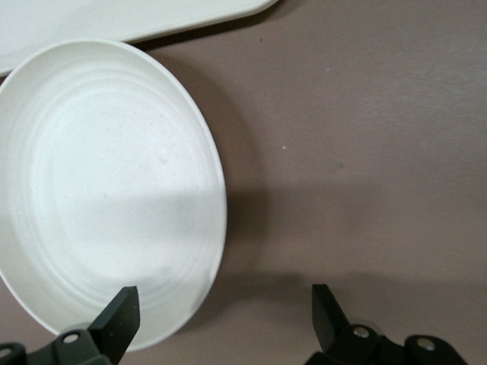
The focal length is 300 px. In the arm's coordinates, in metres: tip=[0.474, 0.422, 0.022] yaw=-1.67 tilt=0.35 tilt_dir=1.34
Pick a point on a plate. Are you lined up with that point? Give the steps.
Plate: pixel (112, 184)
Spot straight below the gripper: (239, 277)
Gap right in the image ≈ -0.092 m
Gap up in the image ≈ 0.058 m
Image right, in the arm's axes = (cos(yaw), sin(yaw)) = (cos(-1.67), sin(-1.67)) = (-0.099, -0.995)
Image up, in the arm's axes = (-sin(yaw), cos(yaw)) = (0.995, -0.099)
Move = gap right × image right + gap up × image up = -0.092 × (-0.099, -0.995) + 0.058 × (0.995, -0.099) = (0.067, 0.086) m
Target = tip + move = (0.474, 0.422) + (0.067, 0.086) = (0.541, 0.508) m
Length of the move = √(0.067² + 0.086²) = 0.109 m
Lined up (within 0.02 m)? 0.109 ≥ 0.02, so no
